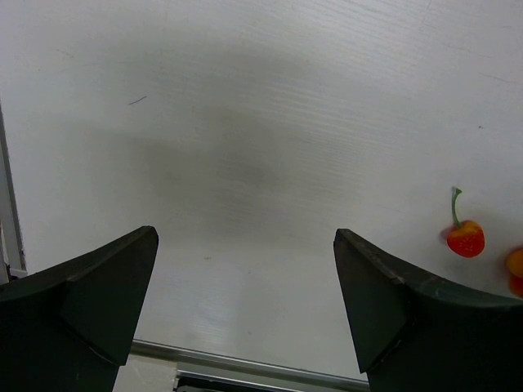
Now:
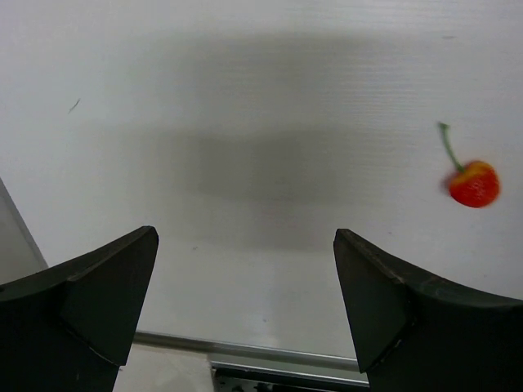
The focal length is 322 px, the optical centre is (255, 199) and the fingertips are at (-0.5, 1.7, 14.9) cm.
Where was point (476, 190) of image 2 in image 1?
[469, 244]
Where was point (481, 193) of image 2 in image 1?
[471, 247]
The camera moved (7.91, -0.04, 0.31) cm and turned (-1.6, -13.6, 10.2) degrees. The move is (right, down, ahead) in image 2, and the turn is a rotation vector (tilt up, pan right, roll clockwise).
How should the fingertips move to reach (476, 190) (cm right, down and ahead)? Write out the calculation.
Match in image 1: (469, 244)
Lens distortion: small
Corrected for the turn = (469, 244) rotated by (1.6, 13.6, -10.2) degrees = (607, 189)
Parallax in x = 607 - 476 = 131 px
Pixels from centre = 607 - 255 = 352 px
Depth = (focal length * move right - pixels from centre * move ahead) / parallax = (322 * 7.91 - 352 * 0.31) / 131 = (2547.02 - 109.12) / 131 = 2437.9 / 131 = 18.6 cm
Right of the camera = (x - centre x) * depth / focal length = (476 - 255) * 18.6 / 322 = 12.8 cm
Down from the camera = (y - centre y) * depth / focal length = (190 - 199) * 18.6 / 322 = -0.5 cm
From the fingertips = (right, down, depth) - fingertips = (12.8, -0.5, 18.6) - (-0.5, 1.7, 14.9) = (13.3, -2.2, 3.7) cm
Would the fingertips close on that exact spot? no
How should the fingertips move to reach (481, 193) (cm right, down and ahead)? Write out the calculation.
Match in image 1: (471, 247)
Lens distortion: small
Corrected for the turn = (471, 247) rotated by (1.6, 13.6, -10.2) degrees = (611, 192)
Parallax in x = 611 - 481 = 130 px
Pixels from centre = 611 - 255 = 356 px
Depth = (focal length * move right - pixels from centre * move ahead) / parallax = (322 * 7.91 - 356 * 0.31) / 130 = (2547.02 - 110.36) / 130 = 2436.66 / 130 = 18.7 cm
Right of the camera ≈ 13.3 cm
Down from the camera ≈ -0.3 cm
From the fingertips = (right, down, depth) - fingertips = (13.3, -0.3, 18.7) - (-0.5, 1.7, 14.9) = (13.8, -2.0, 3.8) cm
Would the fingertips close on that exact spot? no
